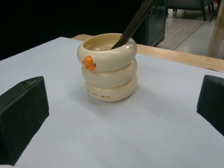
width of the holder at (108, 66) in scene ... 9.6 centimetres
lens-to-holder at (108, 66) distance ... 23.1 centimetres
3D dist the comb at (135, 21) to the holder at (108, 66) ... 7.6 centimetres
